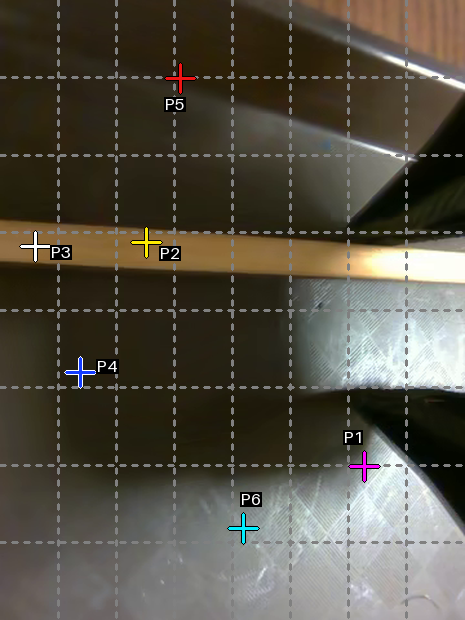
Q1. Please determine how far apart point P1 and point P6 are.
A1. Around 31mm

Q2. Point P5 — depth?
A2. Around 91mm

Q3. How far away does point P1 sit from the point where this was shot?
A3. Around 93mm

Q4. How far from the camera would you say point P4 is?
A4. Around 76mm

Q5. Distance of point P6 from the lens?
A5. Around 82mm

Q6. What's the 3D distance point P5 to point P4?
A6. Around 65mm

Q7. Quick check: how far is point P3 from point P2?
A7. Around 20mm

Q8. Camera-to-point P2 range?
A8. Around 81mm

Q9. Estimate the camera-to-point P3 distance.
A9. Around 76mm

